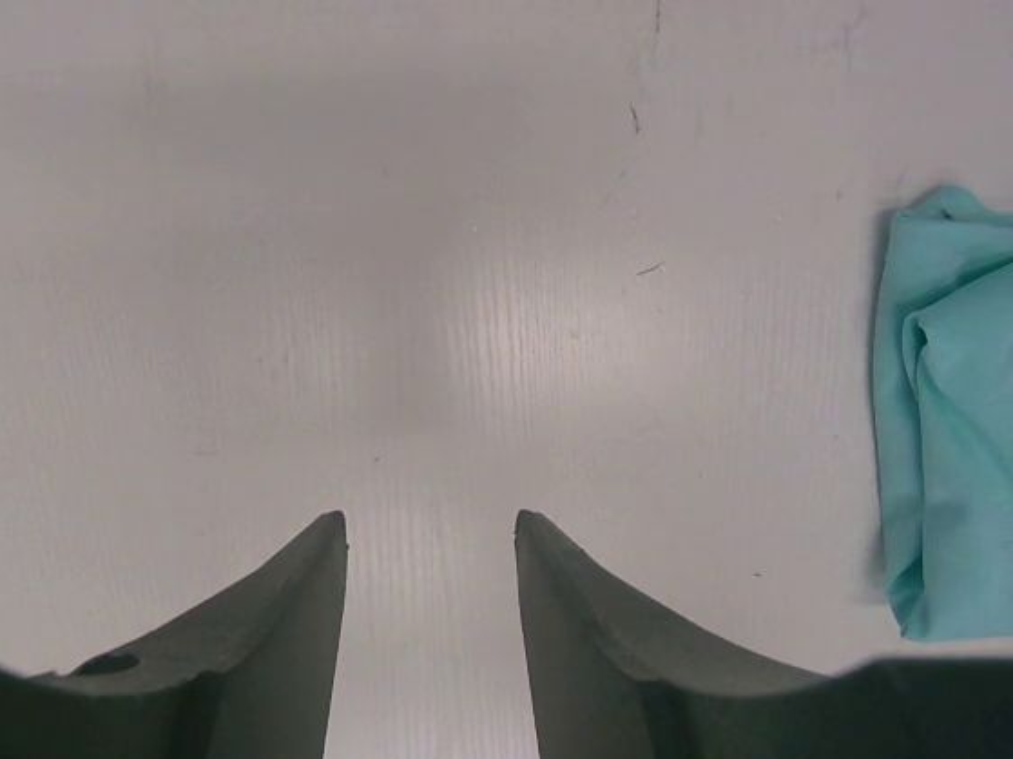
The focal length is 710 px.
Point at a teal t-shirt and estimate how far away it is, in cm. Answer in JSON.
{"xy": [950, 417], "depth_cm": 32.4}
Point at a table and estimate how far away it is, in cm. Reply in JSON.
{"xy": [307, 236], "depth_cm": 33.3}
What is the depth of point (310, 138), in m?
0.329
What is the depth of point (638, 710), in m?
0.062
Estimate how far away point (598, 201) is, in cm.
33.2
